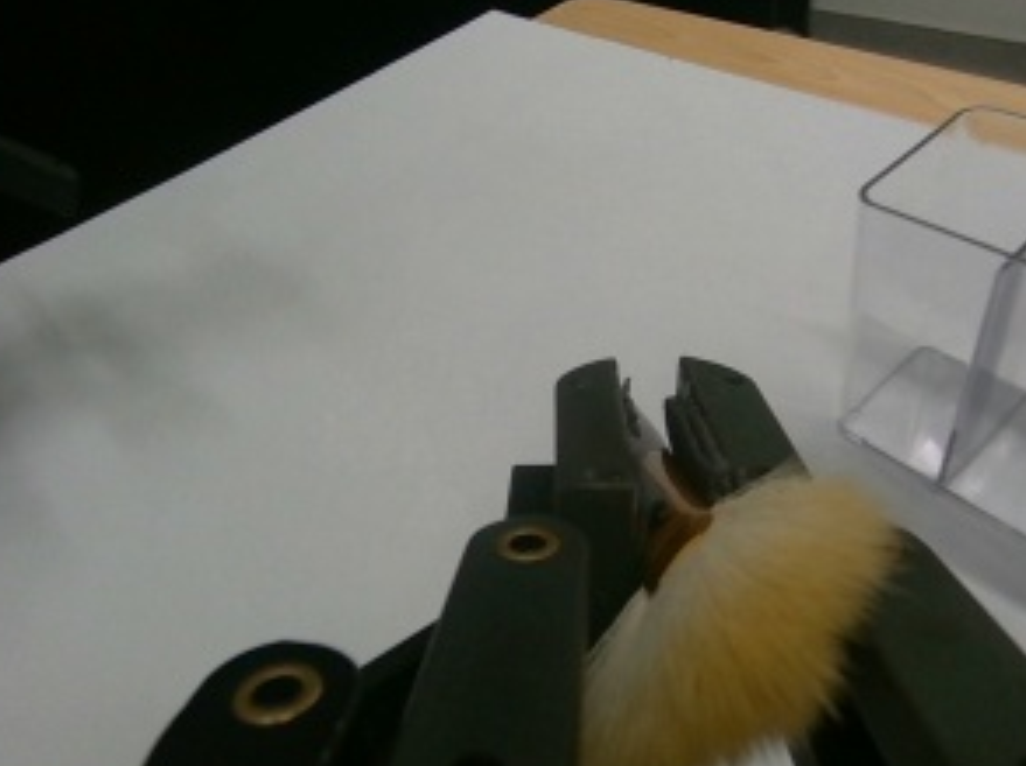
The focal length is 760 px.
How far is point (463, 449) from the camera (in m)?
0.310
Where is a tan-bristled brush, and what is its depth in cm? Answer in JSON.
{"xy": [719, 655], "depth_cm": 6.7}
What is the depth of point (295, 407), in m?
0.344
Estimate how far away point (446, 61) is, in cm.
57.1
